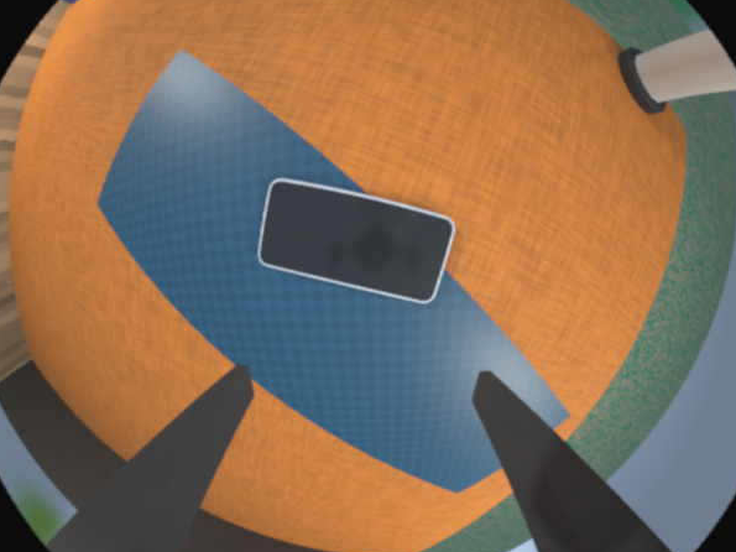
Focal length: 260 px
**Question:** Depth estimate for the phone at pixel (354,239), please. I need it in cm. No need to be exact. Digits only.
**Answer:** 19

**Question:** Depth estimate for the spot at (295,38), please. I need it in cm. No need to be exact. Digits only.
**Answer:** 15

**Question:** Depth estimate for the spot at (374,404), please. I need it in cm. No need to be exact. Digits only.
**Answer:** 24

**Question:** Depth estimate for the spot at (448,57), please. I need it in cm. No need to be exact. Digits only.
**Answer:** 16

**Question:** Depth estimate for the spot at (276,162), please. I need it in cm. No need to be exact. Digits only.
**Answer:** 18

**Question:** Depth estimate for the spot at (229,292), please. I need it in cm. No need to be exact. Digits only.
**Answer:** 21

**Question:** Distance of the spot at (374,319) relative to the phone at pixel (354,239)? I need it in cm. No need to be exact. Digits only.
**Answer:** 7

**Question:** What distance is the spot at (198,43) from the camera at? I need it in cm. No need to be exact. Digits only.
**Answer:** 15

